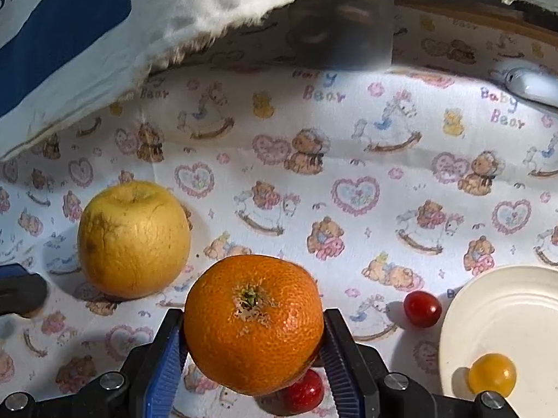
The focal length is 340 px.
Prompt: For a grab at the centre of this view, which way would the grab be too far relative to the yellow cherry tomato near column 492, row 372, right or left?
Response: Left.

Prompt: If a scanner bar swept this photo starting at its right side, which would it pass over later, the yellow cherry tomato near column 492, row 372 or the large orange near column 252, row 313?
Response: The large orange.

